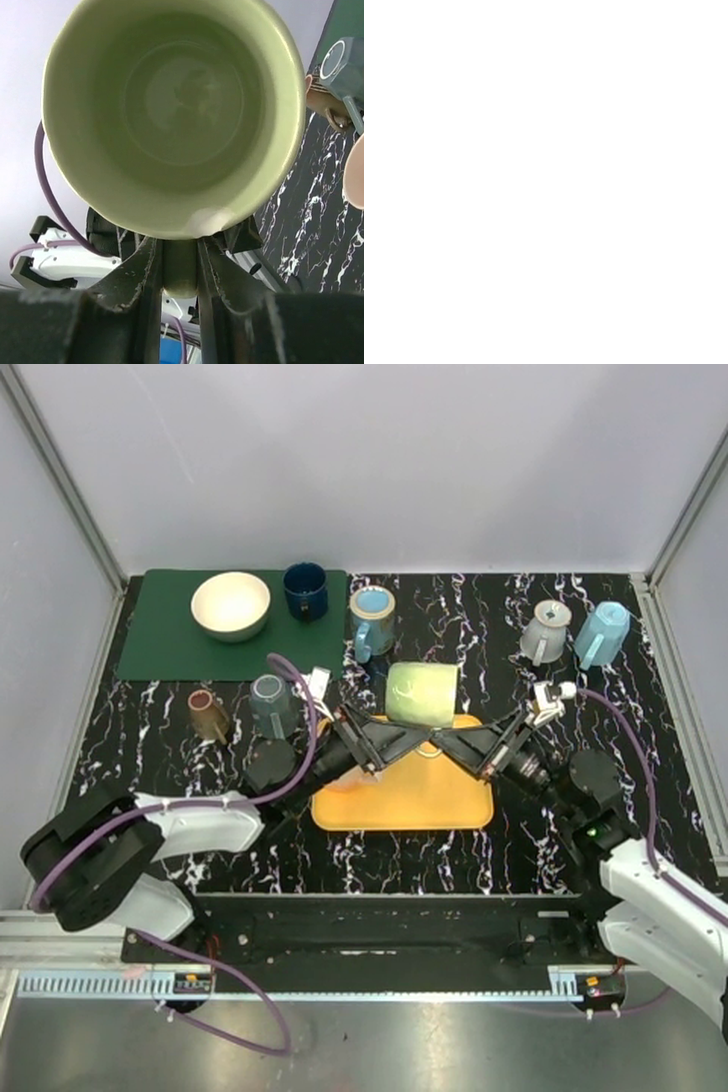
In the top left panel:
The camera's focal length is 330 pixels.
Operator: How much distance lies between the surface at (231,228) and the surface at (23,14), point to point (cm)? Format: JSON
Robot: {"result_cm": 77.2}
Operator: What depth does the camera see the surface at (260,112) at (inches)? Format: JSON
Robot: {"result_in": 5.2}
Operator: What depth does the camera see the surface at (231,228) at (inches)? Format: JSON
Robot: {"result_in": 6.8}
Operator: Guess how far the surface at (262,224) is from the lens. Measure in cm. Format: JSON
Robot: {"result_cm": 73.6}
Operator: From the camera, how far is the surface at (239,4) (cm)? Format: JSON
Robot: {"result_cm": 9.8}
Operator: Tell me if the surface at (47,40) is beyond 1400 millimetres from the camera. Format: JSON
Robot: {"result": false}
